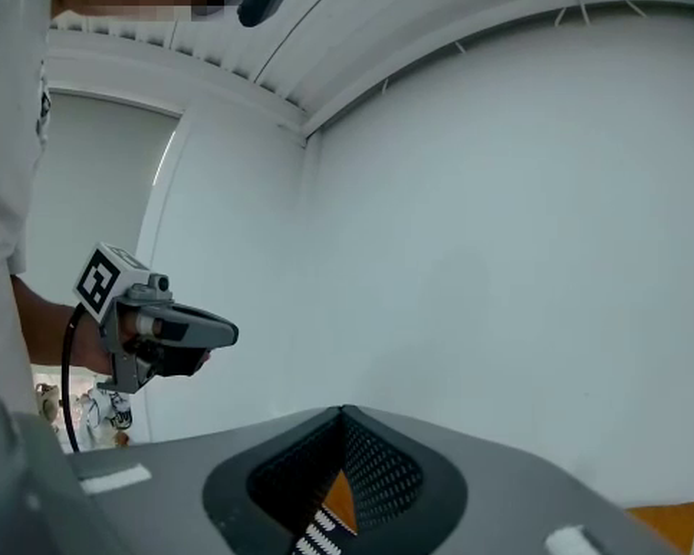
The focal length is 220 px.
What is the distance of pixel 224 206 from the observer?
1.400 meters

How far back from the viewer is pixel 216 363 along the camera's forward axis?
1235 millimetres

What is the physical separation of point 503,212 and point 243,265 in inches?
59.83

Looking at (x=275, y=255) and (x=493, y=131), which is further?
(x=275, y=255)

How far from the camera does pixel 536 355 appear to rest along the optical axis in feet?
1.781

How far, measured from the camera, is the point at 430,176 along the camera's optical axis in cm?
100.5

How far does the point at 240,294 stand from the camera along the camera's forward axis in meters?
1.405

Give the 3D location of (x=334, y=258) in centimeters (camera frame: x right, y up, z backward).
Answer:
(-8.4, 12.8, -140.6)

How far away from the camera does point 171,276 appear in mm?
1141

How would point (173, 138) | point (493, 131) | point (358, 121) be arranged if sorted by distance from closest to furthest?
point (493, 131) → point (173, 138) → point (358, 121)

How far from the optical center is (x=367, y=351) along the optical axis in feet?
3.478

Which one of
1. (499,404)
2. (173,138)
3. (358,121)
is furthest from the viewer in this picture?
(358,121)

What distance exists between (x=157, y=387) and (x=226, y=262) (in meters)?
0.938

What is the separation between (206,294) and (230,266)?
0.247 metres

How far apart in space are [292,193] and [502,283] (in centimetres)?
162.7

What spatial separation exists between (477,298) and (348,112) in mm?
1842

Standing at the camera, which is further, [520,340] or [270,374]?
[270,374]

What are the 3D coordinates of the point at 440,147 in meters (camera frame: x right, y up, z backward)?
(0.469, 0.673, -0.985)

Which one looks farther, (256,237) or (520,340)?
(256,237)

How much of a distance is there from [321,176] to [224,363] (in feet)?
5.252

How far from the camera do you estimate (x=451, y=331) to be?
78.8cm

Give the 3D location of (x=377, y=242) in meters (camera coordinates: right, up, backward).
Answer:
(0.164, 0.194, -1.174)

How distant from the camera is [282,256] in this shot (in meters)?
1.627
